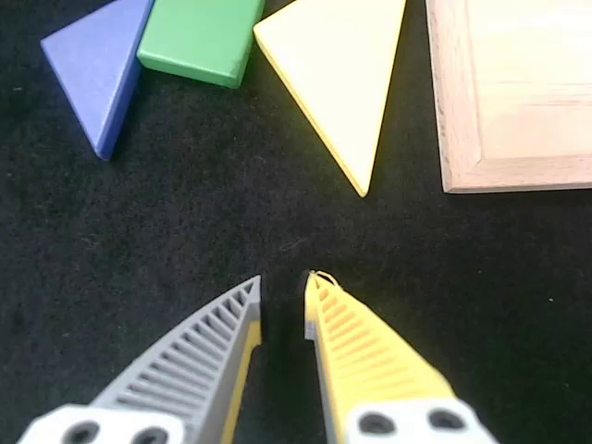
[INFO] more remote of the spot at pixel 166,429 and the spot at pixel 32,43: spot at pixel 32,43
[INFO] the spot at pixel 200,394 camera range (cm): 8.5
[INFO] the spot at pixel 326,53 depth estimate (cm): 14.3
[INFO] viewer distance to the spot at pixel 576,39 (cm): 14.2
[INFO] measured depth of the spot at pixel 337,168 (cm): 14.7
